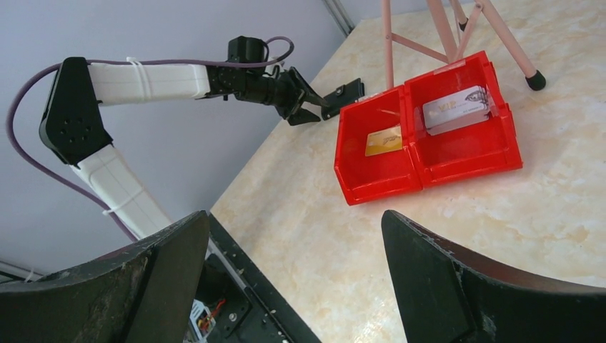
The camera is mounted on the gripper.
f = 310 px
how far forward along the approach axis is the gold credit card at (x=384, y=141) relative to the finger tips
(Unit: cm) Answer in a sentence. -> The forward distance from the fingertips along the gripper's axis to the gold credit card at (x=384, y=141) is 32.7 centimeters.
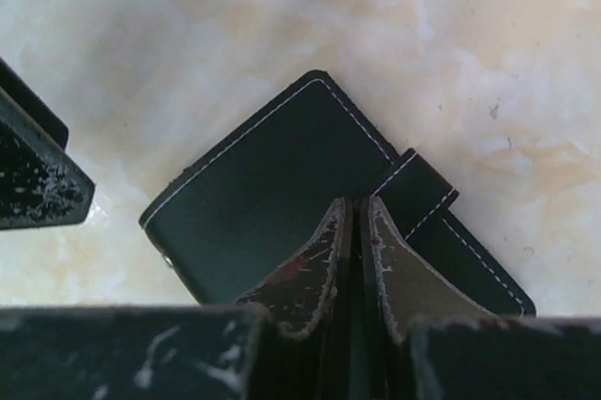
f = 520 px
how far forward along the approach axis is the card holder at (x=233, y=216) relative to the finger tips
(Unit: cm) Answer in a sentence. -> The forward distance from the fingertips along the gripper's axis to the card holder at (x=233, y=216) is 1.1 centimeters.
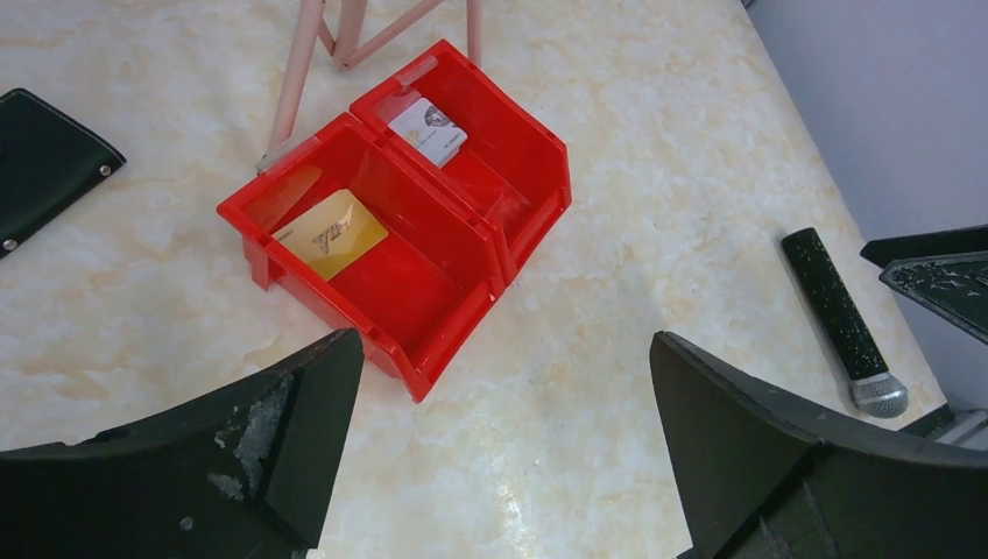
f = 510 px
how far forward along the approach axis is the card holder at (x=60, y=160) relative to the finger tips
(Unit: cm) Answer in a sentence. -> The forward distance from the fingertips along the gripper's axis to the card holder at (x=60, y=160) is 19.8 centimeters.
